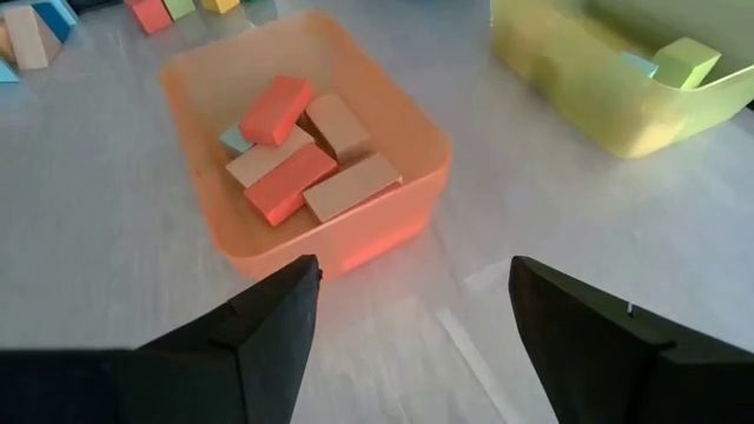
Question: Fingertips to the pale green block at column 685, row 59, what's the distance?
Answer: 30.4 cm

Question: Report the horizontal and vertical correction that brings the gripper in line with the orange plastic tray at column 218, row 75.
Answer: Left: 12.7 cm, up: 5.0 cm

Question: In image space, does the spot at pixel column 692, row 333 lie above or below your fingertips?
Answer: Below

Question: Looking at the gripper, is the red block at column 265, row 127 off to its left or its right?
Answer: Left

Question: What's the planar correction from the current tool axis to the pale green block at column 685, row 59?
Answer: Right: 21.5 cm, up: 6.2 cm

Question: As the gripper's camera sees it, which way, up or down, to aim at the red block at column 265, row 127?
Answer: Up

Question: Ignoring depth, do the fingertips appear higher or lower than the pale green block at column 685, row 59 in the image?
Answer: Lower

